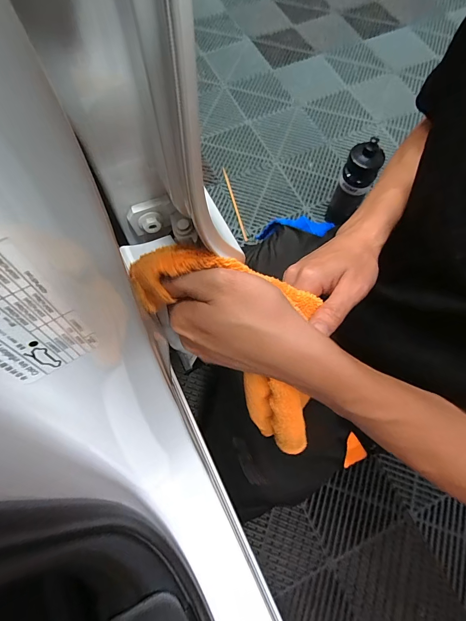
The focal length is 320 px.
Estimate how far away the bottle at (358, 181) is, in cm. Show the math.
Edge pixels: (376, 138), (333, 224)
True size ~ 25.2 cm
Size in the image = sqrt((376 - 333)**2 + (224 - 138)**2) = 96 px
Depth = focal length * true size / size in the image = 320 * 25.2 / 96 = 84.0 cm
